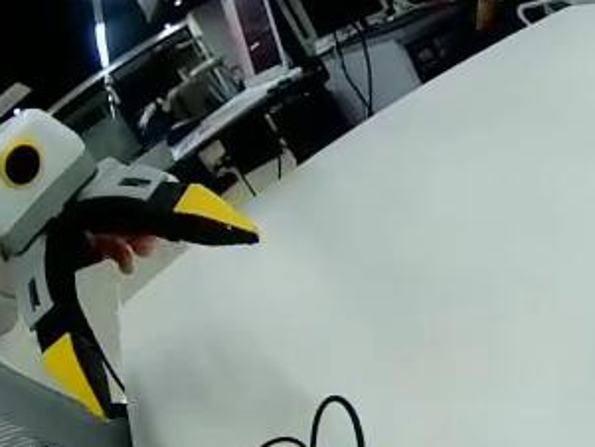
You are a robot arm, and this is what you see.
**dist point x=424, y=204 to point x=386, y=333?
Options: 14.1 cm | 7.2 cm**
14.1 cm

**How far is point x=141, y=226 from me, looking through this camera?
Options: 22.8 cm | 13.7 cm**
22.8 cm

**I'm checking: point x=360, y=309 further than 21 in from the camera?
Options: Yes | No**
No

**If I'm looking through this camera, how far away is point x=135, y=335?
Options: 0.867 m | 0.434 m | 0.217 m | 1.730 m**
0.434 m

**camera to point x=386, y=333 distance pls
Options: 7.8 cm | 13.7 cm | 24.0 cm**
24.0 cm

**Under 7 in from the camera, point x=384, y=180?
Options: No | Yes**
No

